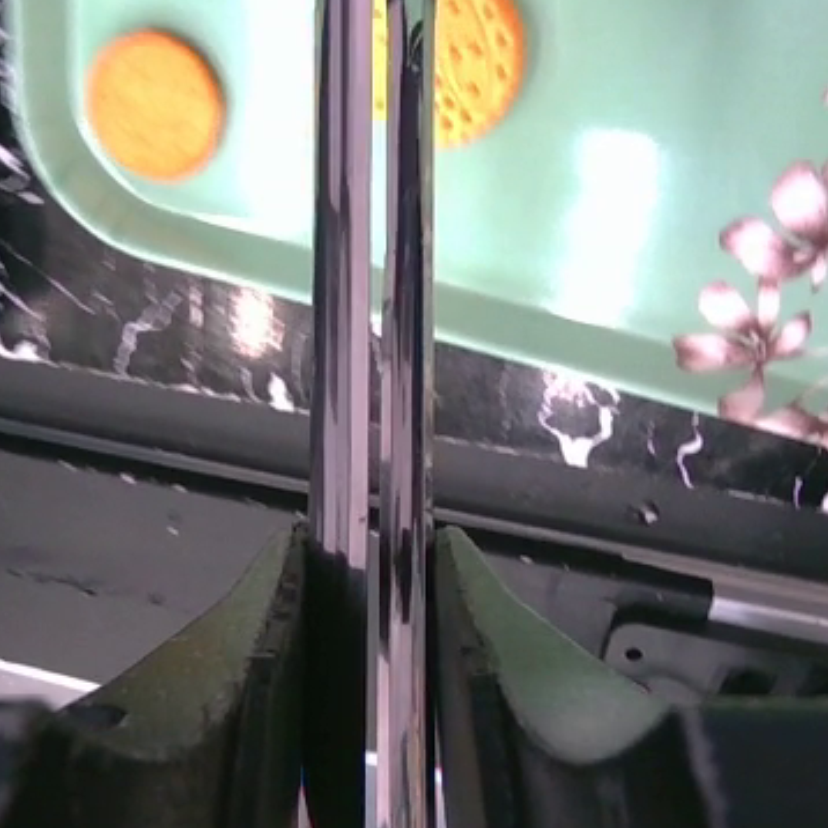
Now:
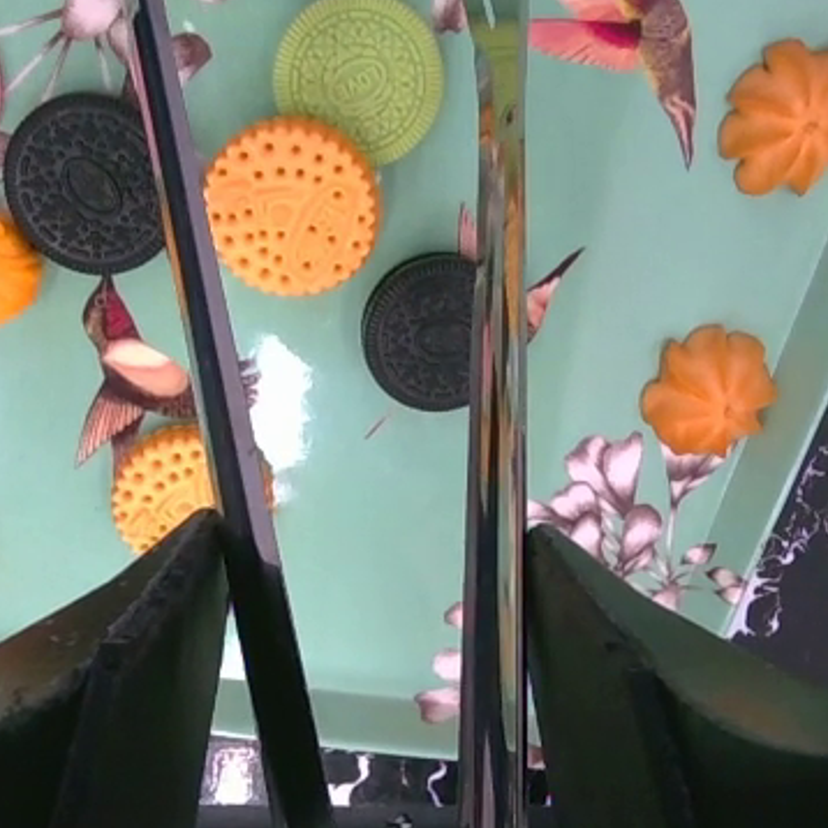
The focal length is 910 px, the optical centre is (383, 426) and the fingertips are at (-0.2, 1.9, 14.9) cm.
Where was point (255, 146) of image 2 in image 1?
out of view
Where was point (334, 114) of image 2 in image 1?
out of view
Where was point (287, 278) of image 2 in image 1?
out of view
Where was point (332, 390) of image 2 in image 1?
out of view
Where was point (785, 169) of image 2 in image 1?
out of view
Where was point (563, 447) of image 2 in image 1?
out of view
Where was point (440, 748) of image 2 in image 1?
[695, 399]
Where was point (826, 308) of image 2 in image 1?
out of view
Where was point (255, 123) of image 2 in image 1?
out of view
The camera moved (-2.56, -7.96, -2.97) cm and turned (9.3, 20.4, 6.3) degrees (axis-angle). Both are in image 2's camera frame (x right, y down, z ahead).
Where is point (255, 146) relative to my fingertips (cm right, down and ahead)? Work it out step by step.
Same point in image 1: out of view, so can't triangulate
Depth by eye ~ 22.9 cm
Right of the camera = (x - centre x) * depth / focal length = (255 - 383) * 22.9 / 910 = -3.2 cm
Down from the camera = (y - centre y) * depth / focal length = (146 - 426) * 22.9 / 910 = -7.0 cm
Offset = (right, down, depth) - fingertips = (-3.2, -7.0, 22.9) - (-0.2, 1.9, 14.9) = (-3.0, -8.9, 8.0) cm
Would closing now pinch that exact spot? no
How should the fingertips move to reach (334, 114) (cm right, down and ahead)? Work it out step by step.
Same point in image 1: out of view, so can't triangulate
Depth by eye ~ 23.7 cm
Right of the camera = (x - centre x) * depth / focal length = (334 - 383) * 23.7 / 910 = -1.3 cm
Down from the camera = (y - centre y) * depth / focal length = (114 - 426) * 23.7 / 910 = -8.1 cm
Offset = (right, down, depth) - fingertips = (-1.3, -8.1, 23.7) - (-0.2, 1.9, 14.9) = (-1.1, -10.0, 8.8) cm
Would closing now pinch that exact spot? no
